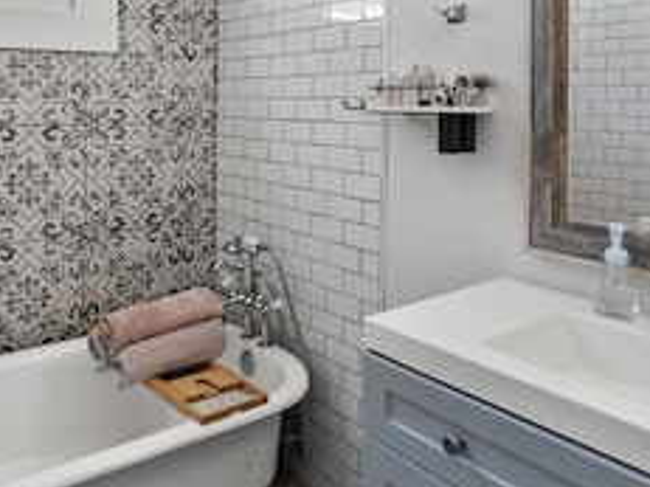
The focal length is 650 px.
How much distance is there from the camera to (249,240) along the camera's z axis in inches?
92.2

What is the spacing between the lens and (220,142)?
2.62 meters

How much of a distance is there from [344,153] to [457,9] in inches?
24.3

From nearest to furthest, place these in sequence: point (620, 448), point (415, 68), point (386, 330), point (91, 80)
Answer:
point (620, 448) → point (386, 330) → point (415, 68) → point (91, 80)

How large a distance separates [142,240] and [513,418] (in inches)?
65.8

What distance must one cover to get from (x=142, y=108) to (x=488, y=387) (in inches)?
66.7

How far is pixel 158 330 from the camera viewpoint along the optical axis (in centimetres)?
214

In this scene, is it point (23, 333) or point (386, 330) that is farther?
point (23, 333)

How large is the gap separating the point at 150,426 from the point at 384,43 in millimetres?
1521

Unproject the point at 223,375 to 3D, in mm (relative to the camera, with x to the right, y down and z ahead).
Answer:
(-363, 408, 2260)

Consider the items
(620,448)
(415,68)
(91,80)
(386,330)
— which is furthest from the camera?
(91,80)

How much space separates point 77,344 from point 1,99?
88cm

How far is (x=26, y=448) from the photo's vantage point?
7.07ft

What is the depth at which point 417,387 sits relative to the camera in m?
1.33

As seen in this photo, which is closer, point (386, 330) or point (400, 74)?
point (386, 330)

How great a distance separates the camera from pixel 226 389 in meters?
2.15

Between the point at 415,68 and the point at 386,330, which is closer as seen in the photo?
the point at 386,330

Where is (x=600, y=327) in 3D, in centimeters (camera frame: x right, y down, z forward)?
(52, 14, 145)

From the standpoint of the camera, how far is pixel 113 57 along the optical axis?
2.26 metres

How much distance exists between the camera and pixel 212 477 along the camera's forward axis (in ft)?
6.59

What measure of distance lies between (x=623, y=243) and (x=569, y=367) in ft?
0.91

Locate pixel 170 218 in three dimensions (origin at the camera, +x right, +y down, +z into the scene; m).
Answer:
(-0.64, -0.12, 2.56)

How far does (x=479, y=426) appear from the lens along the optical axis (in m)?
1.24
